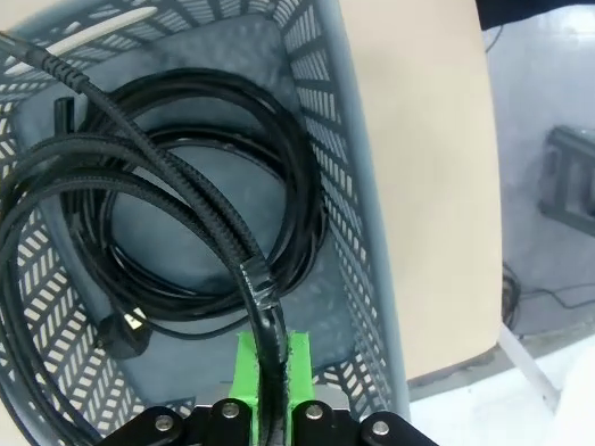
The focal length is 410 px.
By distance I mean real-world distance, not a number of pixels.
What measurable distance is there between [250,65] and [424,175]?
0.144 meters

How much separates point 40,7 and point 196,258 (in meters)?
0.219

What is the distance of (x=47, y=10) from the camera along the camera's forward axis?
0.122m

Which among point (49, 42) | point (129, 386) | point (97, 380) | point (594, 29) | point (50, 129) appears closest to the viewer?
point (49, 42)

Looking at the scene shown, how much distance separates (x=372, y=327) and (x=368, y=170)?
98 millimetres

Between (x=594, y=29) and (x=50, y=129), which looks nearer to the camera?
(x=50, y=129)

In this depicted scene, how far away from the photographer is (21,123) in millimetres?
243

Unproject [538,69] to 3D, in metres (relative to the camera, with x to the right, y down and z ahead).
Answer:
(0.757, -0.497, 1.096)

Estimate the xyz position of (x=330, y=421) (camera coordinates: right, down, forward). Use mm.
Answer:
(8, 50, 97)

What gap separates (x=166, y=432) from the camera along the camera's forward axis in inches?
3.52

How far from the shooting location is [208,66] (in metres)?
0.248

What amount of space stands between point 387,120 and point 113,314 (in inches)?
9.53

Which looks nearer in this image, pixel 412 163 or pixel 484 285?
pixel 412 163

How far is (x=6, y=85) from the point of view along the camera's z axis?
0.594 ft

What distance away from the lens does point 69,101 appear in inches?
8.16

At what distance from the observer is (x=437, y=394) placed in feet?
4.690

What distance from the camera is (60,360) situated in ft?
0.798

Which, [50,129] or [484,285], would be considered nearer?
[50,129]

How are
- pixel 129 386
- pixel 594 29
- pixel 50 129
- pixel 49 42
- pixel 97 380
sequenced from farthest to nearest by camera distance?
1. pixel 594 29
2. pixel 129 386
3. pixel 97 380
4. pixel 50 129
5. pixel 49 42

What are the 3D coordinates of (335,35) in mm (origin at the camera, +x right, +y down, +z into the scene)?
(13, -68, 139)

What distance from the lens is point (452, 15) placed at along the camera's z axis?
9.90 inches

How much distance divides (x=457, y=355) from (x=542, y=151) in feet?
3.685

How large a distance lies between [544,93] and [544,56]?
0.408 ft
